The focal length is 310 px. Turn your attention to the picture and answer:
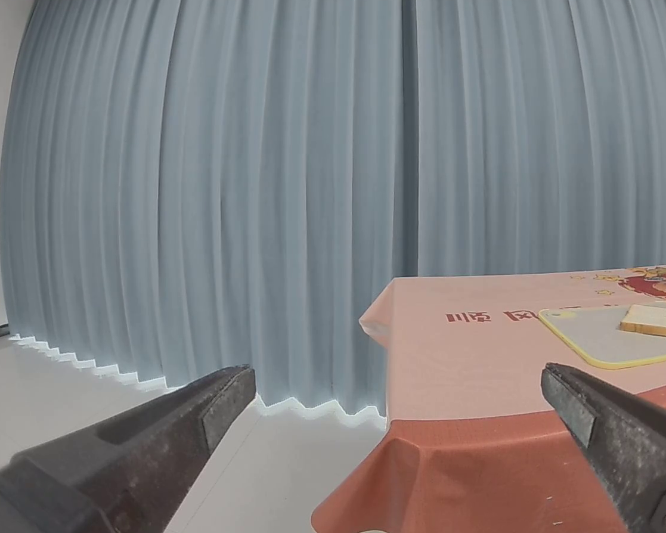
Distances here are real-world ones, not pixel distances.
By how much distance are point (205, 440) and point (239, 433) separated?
1.44 meters

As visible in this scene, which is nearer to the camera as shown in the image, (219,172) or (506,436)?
(506,436)

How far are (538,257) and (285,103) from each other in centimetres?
129.3

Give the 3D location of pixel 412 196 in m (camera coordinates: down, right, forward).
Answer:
(-0.280, 0.316, 1.187)

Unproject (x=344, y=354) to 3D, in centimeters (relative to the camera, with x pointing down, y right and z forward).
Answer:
(38.6, 4.4, 135.3)

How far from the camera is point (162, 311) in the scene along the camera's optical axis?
1505 millimetres

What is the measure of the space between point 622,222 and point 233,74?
6.317 ft

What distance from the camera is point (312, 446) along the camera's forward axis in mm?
1223

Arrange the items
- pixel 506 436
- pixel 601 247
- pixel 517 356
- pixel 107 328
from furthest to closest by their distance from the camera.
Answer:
pixel 107 328 > pixel 601 247 > pixel 517 356 > pixel 506 436

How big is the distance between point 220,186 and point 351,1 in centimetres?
103.4

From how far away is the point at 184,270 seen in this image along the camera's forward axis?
4.769ft

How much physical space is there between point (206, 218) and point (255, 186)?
0.29 meters

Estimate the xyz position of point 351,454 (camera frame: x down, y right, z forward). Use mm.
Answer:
(754, 53, 1164)

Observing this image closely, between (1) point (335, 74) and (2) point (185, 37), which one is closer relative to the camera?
(1) point (335, 74)

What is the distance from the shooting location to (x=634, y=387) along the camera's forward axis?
0.612 ft

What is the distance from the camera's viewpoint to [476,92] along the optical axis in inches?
41.33

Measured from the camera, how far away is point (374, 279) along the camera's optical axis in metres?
1.27

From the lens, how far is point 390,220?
46.66 inches

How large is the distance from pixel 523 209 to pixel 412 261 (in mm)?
522

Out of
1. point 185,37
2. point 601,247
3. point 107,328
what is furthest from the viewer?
point 107,328

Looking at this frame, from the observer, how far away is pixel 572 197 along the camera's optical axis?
104.1 cm

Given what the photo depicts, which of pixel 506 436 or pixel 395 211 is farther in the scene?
pixel 395 211

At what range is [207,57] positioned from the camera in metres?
1.27
